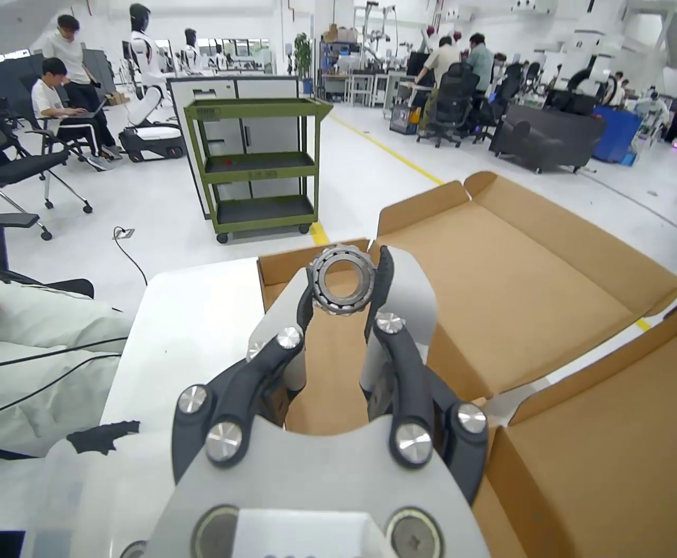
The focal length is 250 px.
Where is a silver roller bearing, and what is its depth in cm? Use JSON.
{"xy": [335, 305], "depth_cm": 12.4}
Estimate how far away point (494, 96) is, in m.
3.034
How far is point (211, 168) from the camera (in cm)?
135.7
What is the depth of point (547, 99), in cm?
235.9
